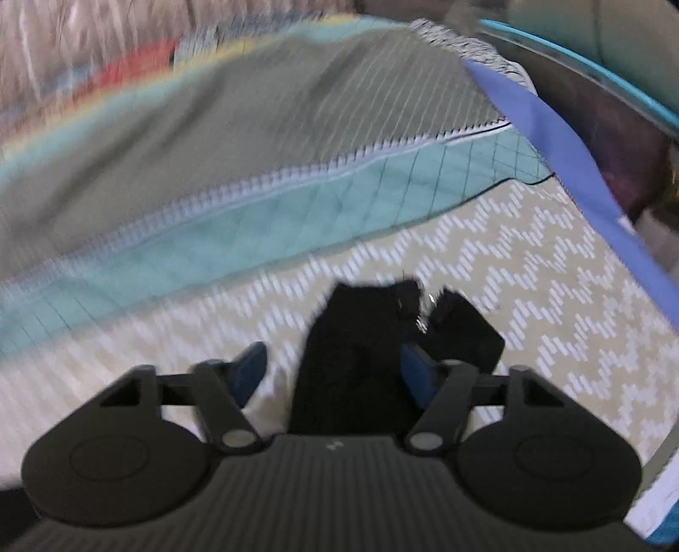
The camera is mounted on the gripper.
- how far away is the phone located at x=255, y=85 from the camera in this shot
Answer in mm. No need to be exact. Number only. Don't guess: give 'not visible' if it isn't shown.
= not visible
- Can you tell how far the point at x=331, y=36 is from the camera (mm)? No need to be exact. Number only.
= 413
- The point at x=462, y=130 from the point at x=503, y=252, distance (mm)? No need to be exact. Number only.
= 172
